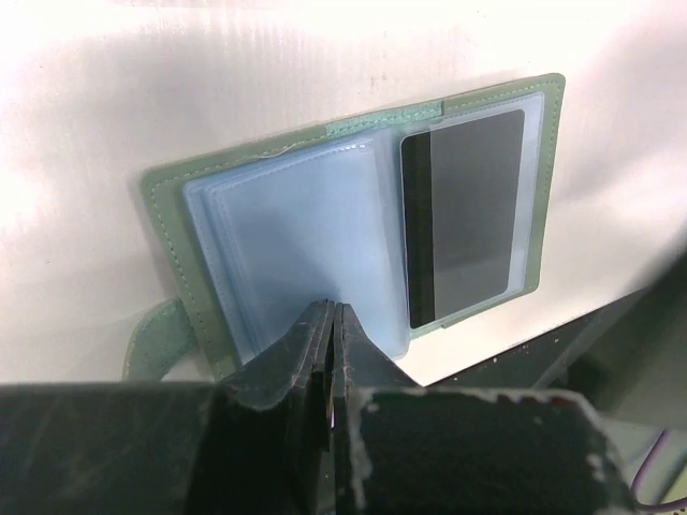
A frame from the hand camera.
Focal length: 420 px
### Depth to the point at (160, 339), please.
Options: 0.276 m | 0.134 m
0.134 m

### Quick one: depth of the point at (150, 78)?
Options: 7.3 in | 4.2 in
4.2 in

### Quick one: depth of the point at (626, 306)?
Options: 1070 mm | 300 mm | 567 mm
300 mm

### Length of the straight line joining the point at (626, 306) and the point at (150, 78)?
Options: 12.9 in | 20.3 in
12.9 in

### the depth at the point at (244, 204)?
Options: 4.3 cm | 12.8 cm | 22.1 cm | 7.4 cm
12.8 cm

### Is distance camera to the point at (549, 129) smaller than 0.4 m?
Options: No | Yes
Yes

